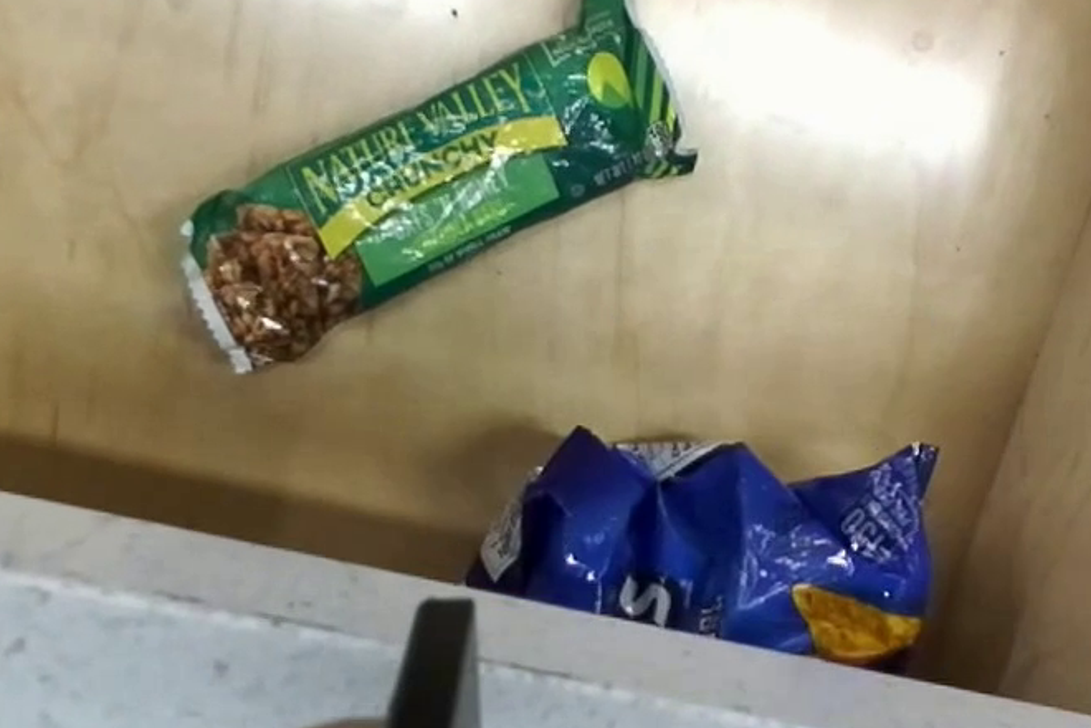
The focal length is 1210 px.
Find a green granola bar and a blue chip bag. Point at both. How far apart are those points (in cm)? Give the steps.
Green granola bar: pixel (440, 177), depth ≈ 31.0 cm
Blue chip bag: pixel (729, 551), depth ≈ 30.7 cm
Difference in the image plane ≈ 12.1 cm
Depth difference = 31.0 - 30.7 = 0.3 cm
Straight-line distance = √(difference in the image plane² + depth difference²) = √(12.1² + 0.3²) = 12.1 cm
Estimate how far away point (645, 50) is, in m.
0.314
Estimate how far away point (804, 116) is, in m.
0.334
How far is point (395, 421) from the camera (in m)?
0.345
